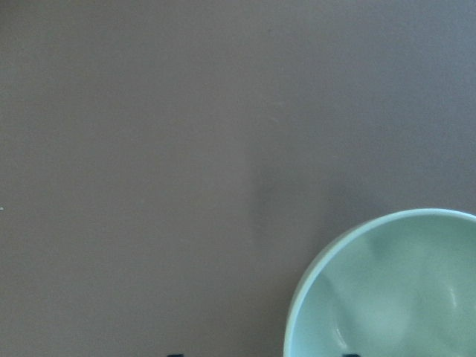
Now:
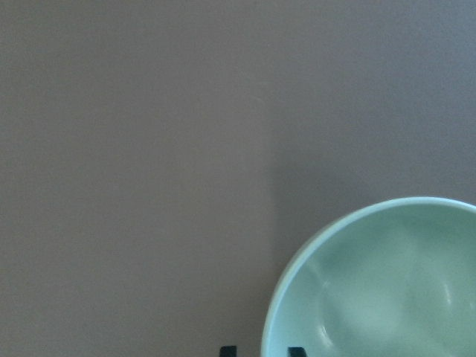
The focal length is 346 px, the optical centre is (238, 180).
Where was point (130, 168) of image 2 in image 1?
[156, 184]
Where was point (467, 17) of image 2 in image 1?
[465, 39]
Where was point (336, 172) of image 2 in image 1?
[347, 185]
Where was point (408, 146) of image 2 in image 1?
[413, 160]
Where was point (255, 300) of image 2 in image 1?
[273, 305]
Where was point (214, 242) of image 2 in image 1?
[234, 252]
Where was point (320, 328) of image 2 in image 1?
[335, 331]
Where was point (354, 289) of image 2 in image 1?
[365, 294]
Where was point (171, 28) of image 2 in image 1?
[192, 55]
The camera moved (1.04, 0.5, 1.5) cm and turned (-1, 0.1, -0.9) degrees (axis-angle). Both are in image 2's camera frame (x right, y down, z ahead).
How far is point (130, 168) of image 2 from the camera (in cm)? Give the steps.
Same point in image 1: (156, 184)
Lens distortion: small
Corrected for the turn = (156, 184) rotated by (1, -0.1, 0.9) degrees = (155, 177)
Shift in x = 155 - 130 = 25 px
Pixels from centre = 155 - 238 = -83 px
Depth = (focal length * move right - pixels from centre * move ahead) / shift = (346 * 1.04 - (-83) * 1.5) / 25 = (359.84 - (-124.5)) / 25 = 484.34 / 25 = 19.4 cm
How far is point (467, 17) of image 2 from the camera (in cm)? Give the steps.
Same point in image 1: (465, 39)
Lens distortion: small
Corrected for the turn = (465, 39) rotated by (1, -0.1, 0.9) degrees = (468, 36)
Shift in y = 36 - 17 = 19 px
Pixels from centre = 36 - 180 = -144 px
Depth = (focal length * move down - pixels from centre * move ahead) / shift = (346 * 0.5 - (-144) * 1.5) / 19 = (173 - (-216)) / 19 = 389 / 19 = 20.5 cm
